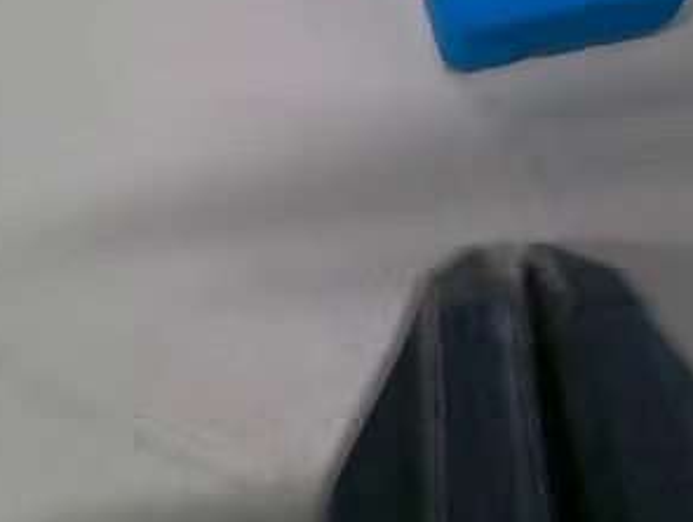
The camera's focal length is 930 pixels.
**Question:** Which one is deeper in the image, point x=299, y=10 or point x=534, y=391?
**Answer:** That's point x=299, y=10.

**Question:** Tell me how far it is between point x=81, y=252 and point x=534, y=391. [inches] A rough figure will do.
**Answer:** Around 2 in.

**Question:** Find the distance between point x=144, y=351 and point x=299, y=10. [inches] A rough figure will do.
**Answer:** Straight line: 2 in.

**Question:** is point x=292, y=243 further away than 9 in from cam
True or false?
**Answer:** False.

